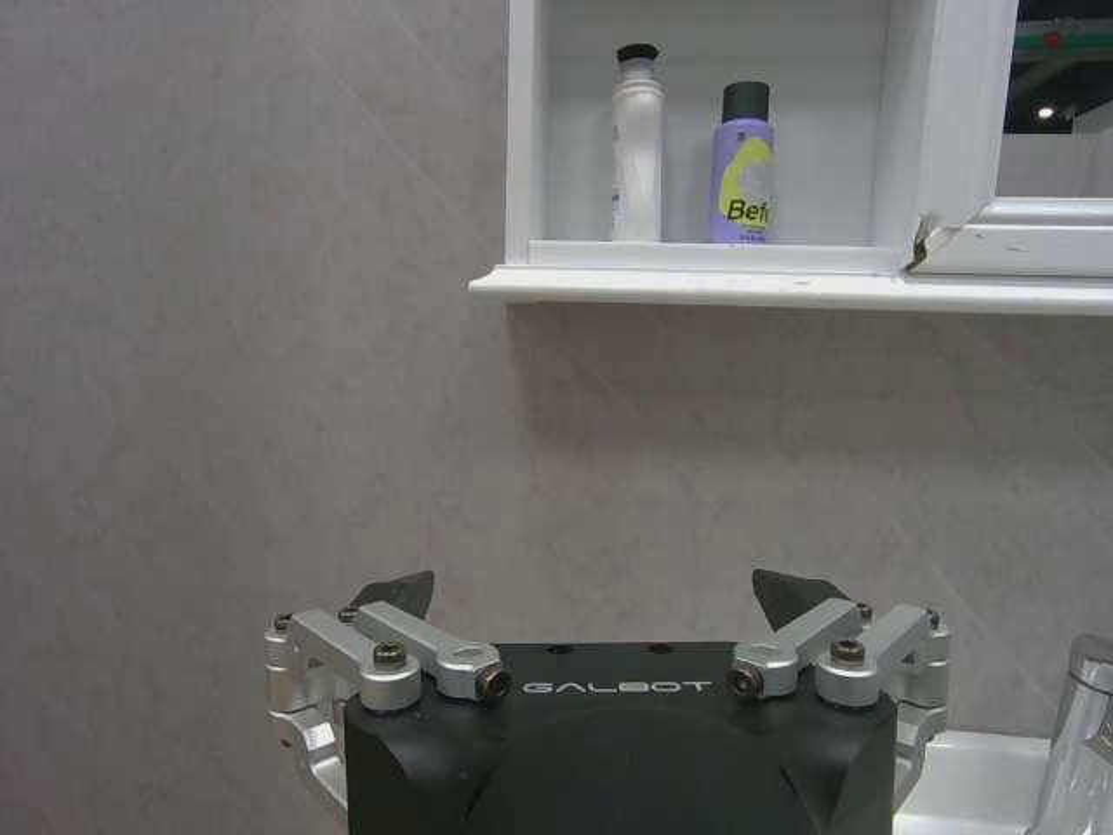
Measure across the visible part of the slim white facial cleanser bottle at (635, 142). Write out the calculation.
True size ≈ 3.5 cm
Endpoints: (615, 142), (662, 142)
Size in pixels = 662 - 615 = 47 px
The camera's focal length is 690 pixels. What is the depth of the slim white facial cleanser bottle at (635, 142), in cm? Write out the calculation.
Depth = focal length * true size / size in pixels = 690 * 3.5 / 47 = 51.4 cm
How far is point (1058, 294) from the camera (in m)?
0.430
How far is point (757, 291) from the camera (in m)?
0.446
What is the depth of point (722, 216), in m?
0.507
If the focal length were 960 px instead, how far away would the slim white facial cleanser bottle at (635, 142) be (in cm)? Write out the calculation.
Depth = focal length * true size / size in pixels = 960 * 3.5 / 47 = 71.5 cm
